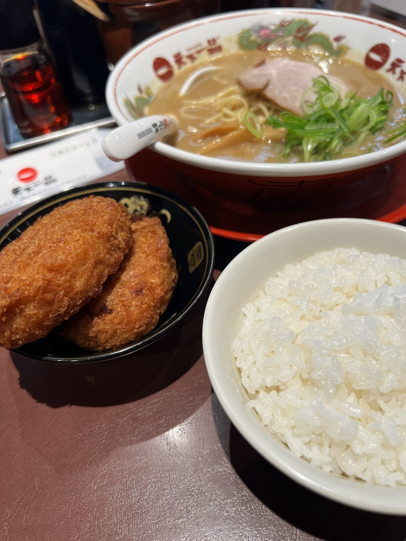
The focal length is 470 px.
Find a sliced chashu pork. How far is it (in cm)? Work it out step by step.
Position in the image: (286, 82)
Edges: (238, 80), (349, 89)
Size in pixels = √((349 − 238)² + (89 − 80)²) = 111 px
Real size ≈ 8.9 cm
Depth = focal length × real size / size in pixels = 470 × 8.9 / 111 = 37.7 cm
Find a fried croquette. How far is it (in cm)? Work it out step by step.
Position in the image: (129, 293)
Edges: (89, 349), (167, 236)
Size in pixels = √((167 − 89)² + (349 − 236)²) = 137 px
Real size ≈ 7.4 cm
Depth = focal length × real size / size in pixels = 470 × 7.4 / 137 = 25.4 cm
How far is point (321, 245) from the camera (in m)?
0.259
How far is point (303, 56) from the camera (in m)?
0.441
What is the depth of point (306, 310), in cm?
23.3
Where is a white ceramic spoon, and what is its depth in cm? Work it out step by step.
Position in the image: (146, 127)
Edges: (108, 157), (219, 68)
Size in pixels = √((219 − 108)² + (157 − 68)²) = 142 px
Real size ≈ 8.4 cm
Depth = focal length × real size / size in pixels = 470 × 8.4 / 142 = 27.8 cm
